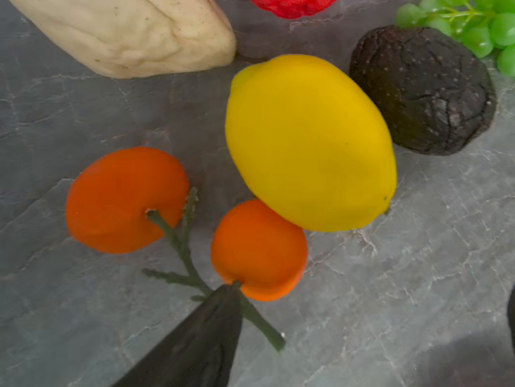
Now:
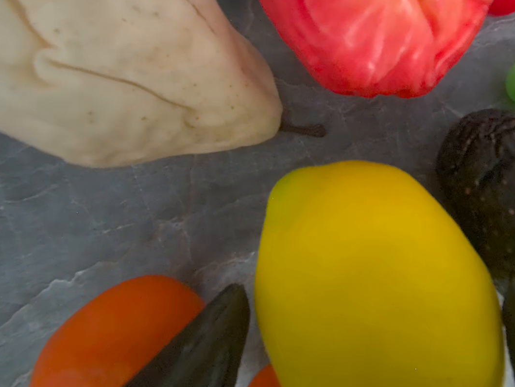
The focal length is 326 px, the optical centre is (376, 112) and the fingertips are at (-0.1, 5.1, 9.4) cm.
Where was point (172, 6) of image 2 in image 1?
out of view
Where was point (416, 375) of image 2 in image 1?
[326, 141]
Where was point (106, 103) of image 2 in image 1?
[125, 3]
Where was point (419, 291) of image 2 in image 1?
[327, 101]
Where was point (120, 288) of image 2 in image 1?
[125, 150]
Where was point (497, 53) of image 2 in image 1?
[388, 7]
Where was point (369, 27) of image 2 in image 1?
out of view
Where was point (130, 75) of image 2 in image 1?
out of view
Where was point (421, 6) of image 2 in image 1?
out of view
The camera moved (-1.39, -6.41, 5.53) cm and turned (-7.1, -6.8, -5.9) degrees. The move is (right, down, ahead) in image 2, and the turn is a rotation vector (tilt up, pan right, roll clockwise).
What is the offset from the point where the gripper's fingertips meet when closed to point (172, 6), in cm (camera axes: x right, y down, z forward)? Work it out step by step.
Match in image 1: out of view, so can't triangulate
Depth ≈ 8.7 cm
Right of the camera = (x - centre x) × depth / focal length = (172 - 376) × 8.7 / 326 = -5.4 cm
Down from the camera = (y - centre y) × depth / focal length = (6 - 112) × 8.7 / 326 = -2.8 cm
Offset = (right, down, depth) - fingertips = (-5.4, -2.8, 8.7) - (-0.1, 5.1, 9.4) = (-5.3, -7.9, -0.7) cm
Would closing now pinch that exact spot? no
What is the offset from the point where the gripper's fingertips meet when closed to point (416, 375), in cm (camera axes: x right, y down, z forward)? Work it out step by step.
Match in image 1: (326, 141)
Lens distortion: small
Without the rotation = (326, 141) rotated by (7.1, 6.8, 5.9) degrees = (365, 97)
Parallax in y = 97 - 375 = -278 px
Pixels from centre = 97 - 112 = -15 px
Depth = (focal length × move down - pixels from centre × move ahead) / parallax = (326 × (-6.41) - (-15) × 5.53) / (-278) = (-2089.66 - (-82.95)) / (-278) = -2006.71 / (-278) = 7.2 cm
Right of the camera ≈ 0.9 cm
Down from the camera ≈ 5.4 cm
Offset = (right, down, depth) - fingertips = (0.9, 5.4, 7.2) - (-0.1, 5.1, 9.4) = (1.0, 0.3, -2.2) cm
Would closing now pinch that exact spot? yes
